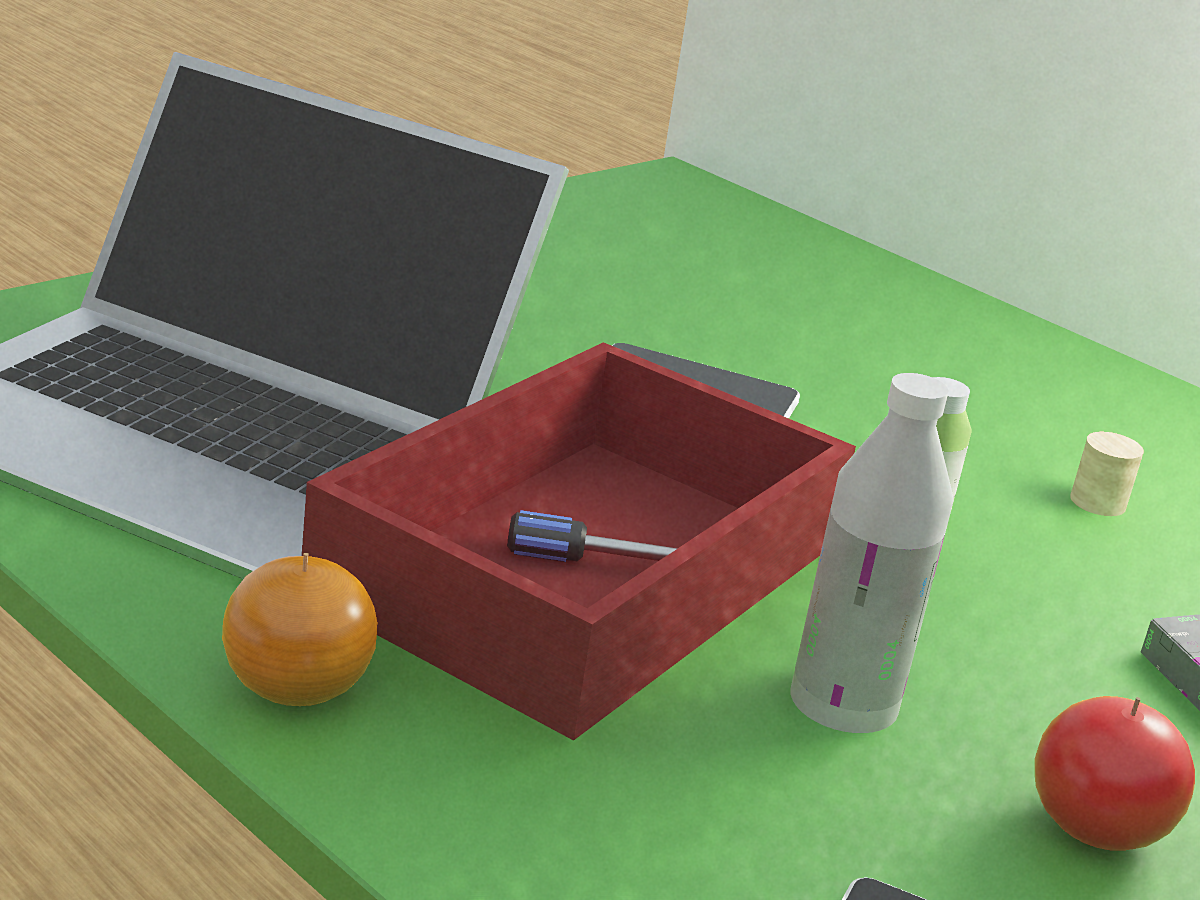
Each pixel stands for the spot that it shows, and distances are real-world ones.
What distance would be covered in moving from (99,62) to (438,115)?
35.97 inches

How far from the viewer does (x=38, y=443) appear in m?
1.170

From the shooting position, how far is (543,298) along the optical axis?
1.522 metres

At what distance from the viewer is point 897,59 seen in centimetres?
167.9

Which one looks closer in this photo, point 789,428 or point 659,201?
point 789,428

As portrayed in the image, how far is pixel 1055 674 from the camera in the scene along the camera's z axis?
1115mm

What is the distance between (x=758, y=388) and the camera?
4.603 ft

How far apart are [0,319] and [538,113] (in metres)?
3.773

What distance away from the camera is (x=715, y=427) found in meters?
1.230

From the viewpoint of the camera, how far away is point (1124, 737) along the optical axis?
93.5cm

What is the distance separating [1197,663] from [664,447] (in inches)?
14.76

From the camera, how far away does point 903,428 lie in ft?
3.169

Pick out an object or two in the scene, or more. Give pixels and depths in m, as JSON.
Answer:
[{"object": "bottle", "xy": [876, 566], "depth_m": 0.982}, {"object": "cylinder", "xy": [1106, 473], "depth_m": 1.297}]

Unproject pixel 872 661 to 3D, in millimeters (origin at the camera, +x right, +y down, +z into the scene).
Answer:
(150, 116, 1009)

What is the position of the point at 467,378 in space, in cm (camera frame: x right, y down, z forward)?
(-9.0, -4.9, 125.4)

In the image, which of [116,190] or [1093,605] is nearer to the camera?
[1093,605]

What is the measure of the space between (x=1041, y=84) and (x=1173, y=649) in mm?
635

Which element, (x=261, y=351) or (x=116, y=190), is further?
(x=116, y=190)
